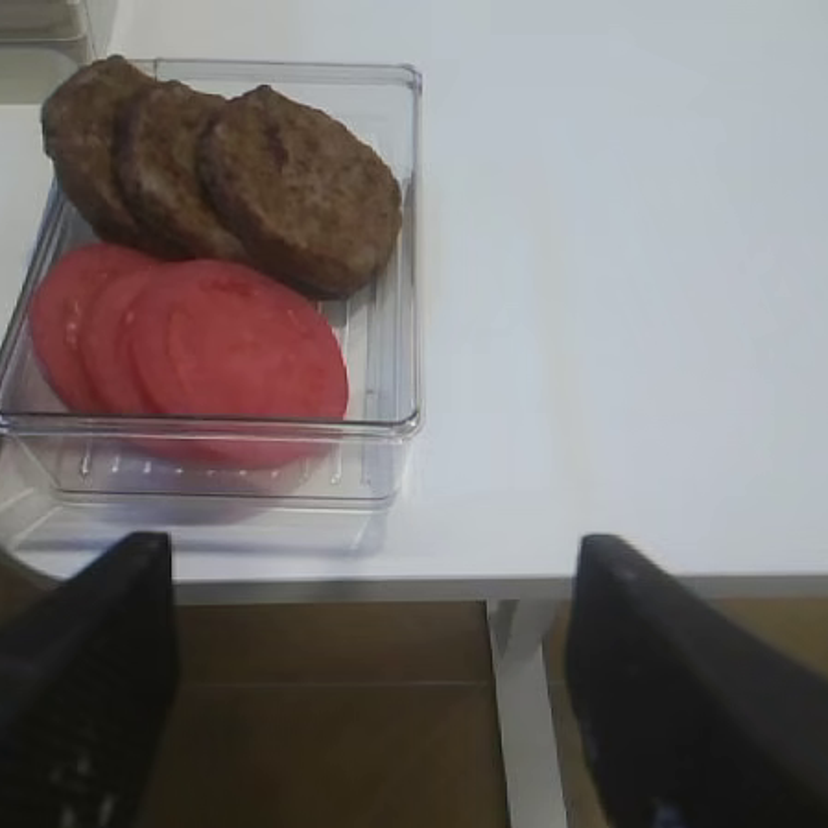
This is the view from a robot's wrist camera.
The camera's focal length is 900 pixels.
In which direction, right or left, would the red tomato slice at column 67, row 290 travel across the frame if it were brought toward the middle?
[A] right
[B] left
[A]
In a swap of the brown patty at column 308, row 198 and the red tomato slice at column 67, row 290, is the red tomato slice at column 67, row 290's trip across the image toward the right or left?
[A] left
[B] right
[B]
